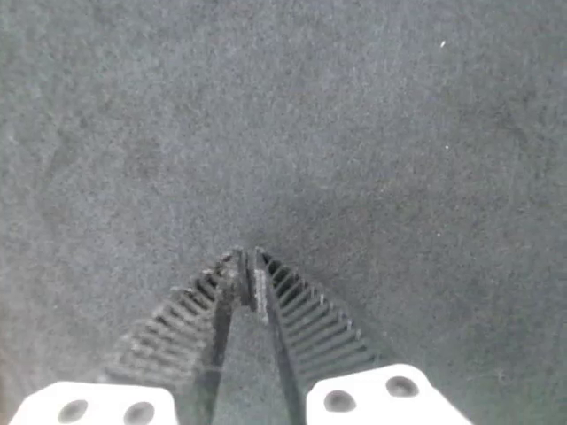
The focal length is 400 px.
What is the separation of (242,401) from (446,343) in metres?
0.072

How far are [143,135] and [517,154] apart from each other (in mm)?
118

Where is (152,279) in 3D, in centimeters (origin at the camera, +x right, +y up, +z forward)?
(-4.0, -2.4, 12.9)

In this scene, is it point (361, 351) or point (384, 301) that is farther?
point (384, 301)

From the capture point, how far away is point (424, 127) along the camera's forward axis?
0.415ft

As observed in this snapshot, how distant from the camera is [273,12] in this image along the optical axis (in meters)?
0.120

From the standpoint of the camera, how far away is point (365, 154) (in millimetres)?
126

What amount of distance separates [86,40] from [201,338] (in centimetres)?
9.4

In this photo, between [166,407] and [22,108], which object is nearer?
[166,407]

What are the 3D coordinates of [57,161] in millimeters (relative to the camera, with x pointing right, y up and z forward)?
(-68, 13, 123)

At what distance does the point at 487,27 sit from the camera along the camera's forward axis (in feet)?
0.406

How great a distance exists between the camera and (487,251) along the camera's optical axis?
0.133 m

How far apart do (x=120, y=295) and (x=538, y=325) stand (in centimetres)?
13.9

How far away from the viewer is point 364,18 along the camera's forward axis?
0.398 ft

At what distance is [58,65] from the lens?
0.120 metres

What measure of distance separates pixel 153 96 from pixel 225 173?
31mm

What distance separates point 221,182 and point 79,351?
2.84 inches

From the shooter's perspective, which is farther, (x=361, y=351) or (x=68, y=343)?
(x=68, y=343)

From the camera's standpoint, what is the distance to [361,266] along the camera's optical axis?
0.430 feet

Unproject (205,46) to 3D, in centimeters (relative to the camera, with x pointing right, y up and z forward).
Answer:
(-2.2, 4.8, 12.1)

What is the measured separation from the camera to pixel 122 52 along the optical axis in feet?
0.395
